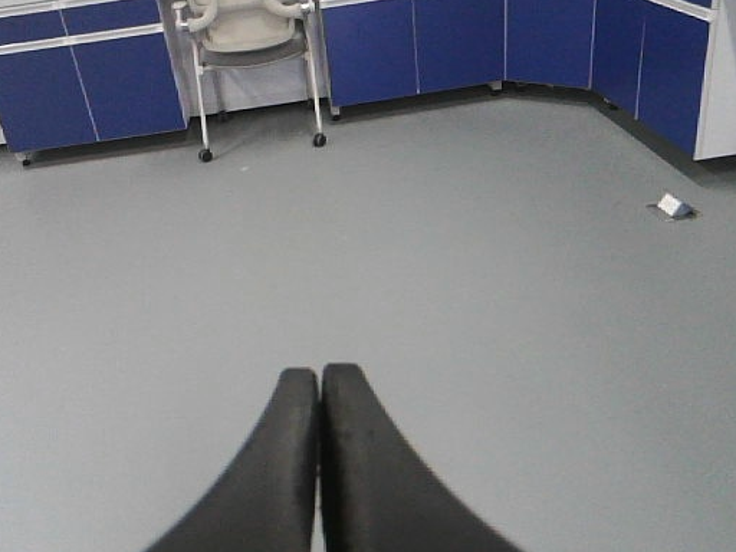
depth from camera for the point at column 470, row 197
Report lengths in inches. Roughly 92.0 inches
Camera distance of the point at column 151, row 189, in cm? Roughly 268.5 centimeters
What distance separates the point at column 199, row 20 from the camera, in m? Roughly 2.641 meters
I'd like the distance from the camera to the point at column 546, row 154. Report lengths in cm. Roughly 256.9 centimeters
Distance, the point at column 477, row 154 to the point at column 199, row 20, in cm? Roughly 117.9 centimeters
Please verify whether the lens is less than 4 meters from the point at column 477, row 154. Yes
